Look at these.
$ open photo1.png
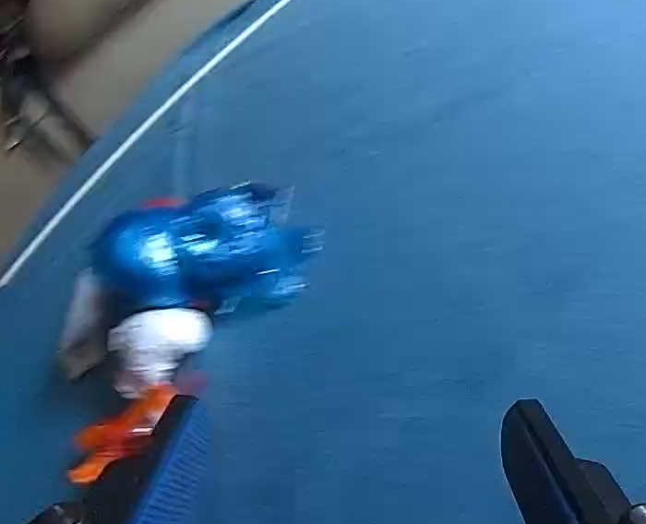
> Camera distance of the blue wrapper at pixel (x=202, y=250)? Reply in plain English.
30.8 cm from the camera.
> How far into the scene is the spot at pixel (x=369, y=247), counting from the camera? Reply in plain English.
Roughly 30.3 cm from the viewpoint.
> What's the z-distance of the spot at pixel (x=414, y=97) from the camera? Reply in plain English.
Depth: 37.6 cm.
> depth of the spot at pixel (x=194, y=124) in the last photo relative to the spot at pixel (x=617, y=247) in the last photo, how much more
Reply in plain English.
That's about 38.4 cm.
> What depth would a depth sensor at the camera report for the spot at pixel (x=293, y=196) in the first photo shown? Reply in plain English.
38.1 cm.
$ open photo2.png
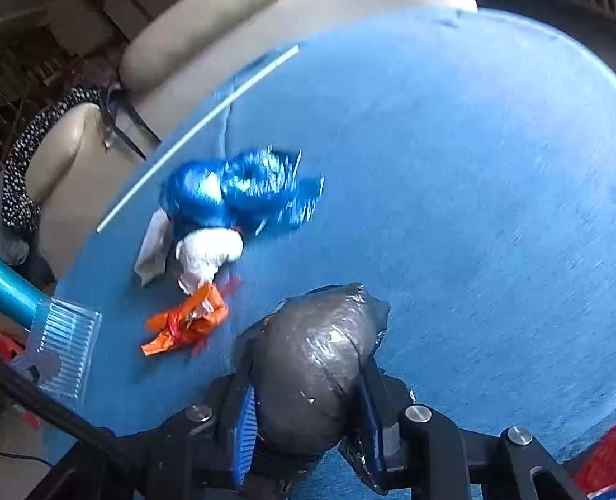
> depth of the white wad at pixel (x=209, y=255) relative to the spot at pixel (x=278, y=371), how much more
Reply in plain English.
Around 15.6 cm, I think.
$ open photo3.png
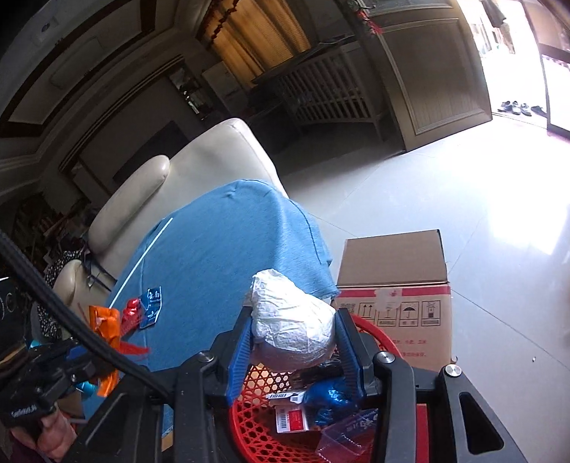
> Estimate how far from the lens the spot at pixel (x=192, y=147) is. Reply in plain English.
Somewhere near 90.4 cm.
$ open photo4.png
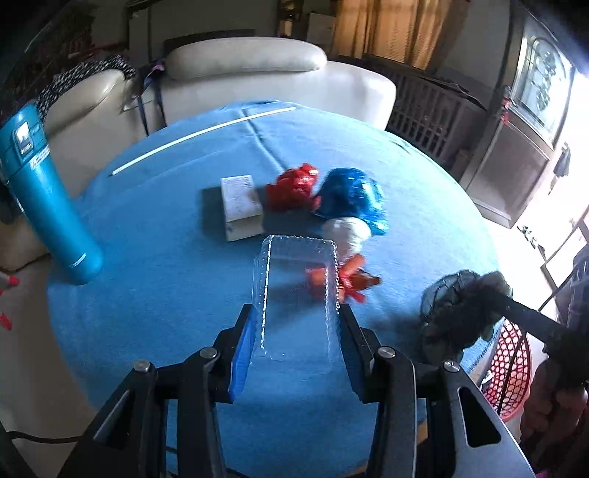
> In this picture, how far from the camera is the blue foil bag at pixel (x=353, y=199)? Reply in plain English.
Roughly 23.2 cm from the viewpoint.
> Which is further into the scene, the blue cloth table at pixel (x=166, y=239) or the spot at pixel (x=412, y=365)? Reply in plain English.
The blue cloth table at pixel (x=166, y=239) is deeper.
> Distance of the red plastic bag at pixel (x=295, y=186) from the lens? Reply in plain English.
I'd say 28.1 cm.
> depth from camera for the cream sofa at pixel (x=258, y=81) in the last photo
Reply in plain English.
Approximately 57.0 cm.
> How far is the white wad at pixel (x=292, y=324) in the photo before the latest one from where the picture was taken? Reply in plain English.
It's 10.2 cm away.
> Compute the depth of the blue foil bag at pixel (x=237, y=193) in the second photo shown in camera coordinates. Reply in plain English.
The camera is 25.8 cm from the blue foil bag at pixel (x=237, y=193) in the second photo shown.
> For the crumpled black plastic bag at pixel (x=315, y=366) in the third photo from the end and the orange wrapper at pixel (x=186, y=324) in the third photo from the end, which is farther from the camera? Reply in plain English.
It's the orange wrapper.
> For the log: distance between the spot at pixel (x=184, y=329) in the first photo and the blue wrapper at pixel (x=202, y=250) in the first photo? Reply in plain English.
Best guess: 4.5 cm.
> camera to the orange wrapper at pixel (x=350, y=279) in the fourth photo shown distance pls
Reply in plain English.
Its depth is about 21.9 cm.
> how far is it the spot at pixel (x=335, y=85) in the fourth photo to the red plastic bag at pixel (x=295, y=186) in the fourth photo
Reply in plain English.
My estimate is 64.9 cm.
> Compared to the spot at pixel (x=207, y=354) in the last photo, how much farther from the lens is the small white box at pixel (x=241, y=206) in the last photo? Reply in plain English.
Approximately 20.5 cm.
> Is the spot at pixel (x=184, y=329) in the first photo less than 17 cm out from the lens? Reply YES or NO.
NO.
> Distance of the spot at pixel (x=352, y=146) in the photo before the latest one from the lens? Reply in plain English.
Roughly 188.3 cm from the viewpoint.
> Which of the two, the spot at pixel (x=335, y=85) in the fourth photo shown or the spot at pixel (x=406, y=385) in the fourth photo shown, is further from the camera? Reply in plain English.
The spot at pixel (x=335, y=85) in the fourth photo shown is further away.
